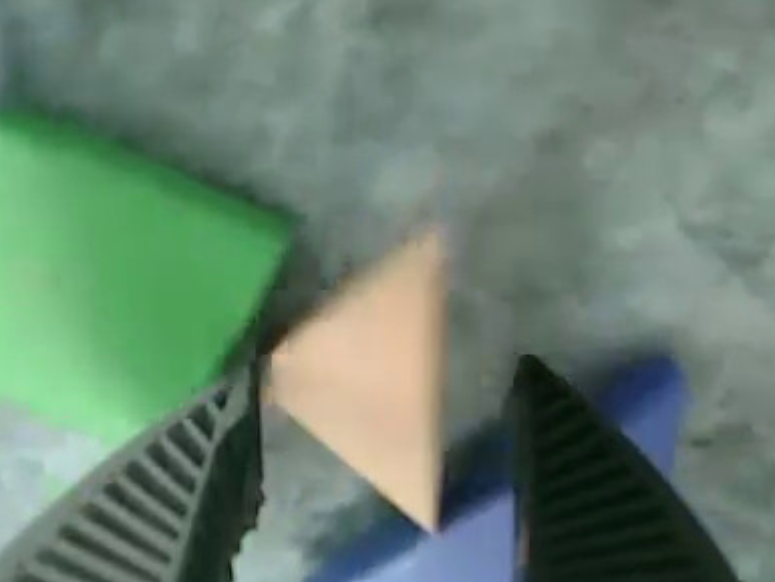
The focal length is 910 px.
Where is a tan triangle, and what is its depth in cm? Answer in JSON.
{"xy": [359, 371], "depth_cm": 11.9}
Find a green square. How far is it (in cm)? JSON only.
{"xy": [103, 280], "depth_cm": 11.0}
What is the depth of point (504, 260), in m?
0.11
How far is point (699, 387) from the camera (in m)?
0.13
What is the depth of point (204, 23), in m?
0.10
